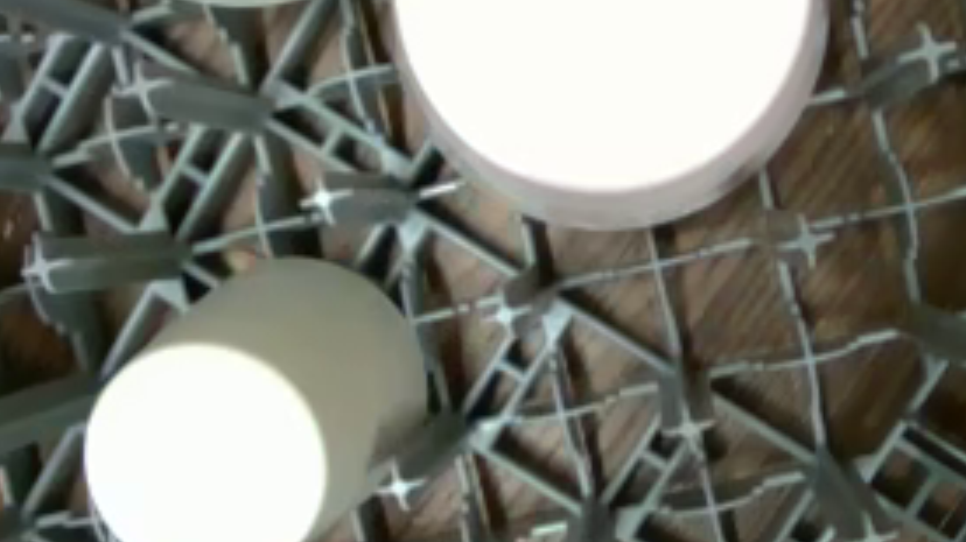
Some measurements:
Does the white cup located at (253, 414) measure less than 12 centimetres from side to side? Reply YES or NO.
YES
